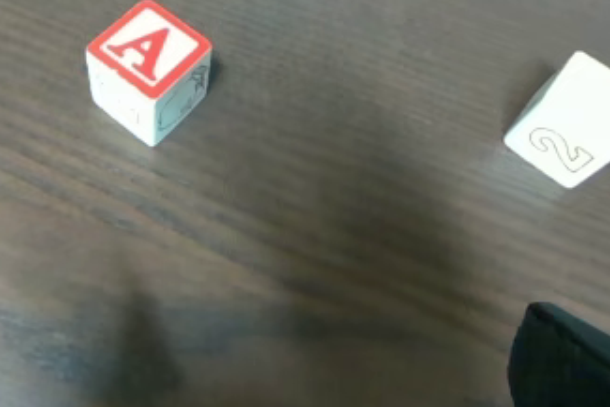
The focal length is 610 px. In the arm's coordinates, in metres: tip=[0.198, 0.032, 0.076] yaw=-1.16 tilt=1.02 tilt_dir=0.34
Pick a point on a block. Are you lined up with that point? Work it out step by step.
Block: at (584, 115)
Going straight down, the gripper lands at: (187, 405)
Error right in the image ≈ 0.127 m
Error up in the image ≈ 0.086 m
Image right, in the arm's axes = (cos(yaw), sin(yaw)) = (cos(-1.16), sin(-1.16)) = (0.399, -0.917)
Image up, in the arm's axes = (-sin(yaw), cos(yaw)) = (0.917, 0.399)
Move = error right × image right + error up × image up = 0.127 × (0.399, -0.917) + 0.086 × (0.917, 0.399) = (0.130, -0.082) m
New position = tip + move = (0.198, 0.032) + (0.130, -0.082) = (0.328, -0.050) m
Distance to move = √(0.130² + (-0.082)²) = 0.154 m
Lined up (within 0.02 m)? 0.154 ≥ 0.02, so no
